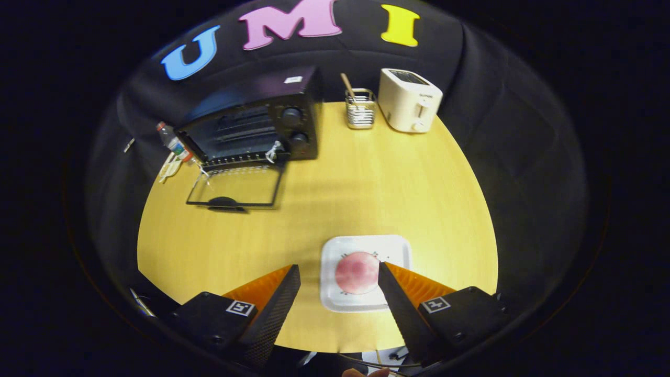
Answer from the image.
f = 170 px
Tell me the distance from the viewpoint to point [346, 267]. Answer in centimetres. 25.9 centimeters.
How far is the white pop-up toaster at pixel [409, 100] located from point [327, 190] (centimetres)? 34.3 centimeters.
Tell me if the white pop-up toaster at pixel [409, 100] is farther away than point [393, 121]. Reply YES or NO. NO.
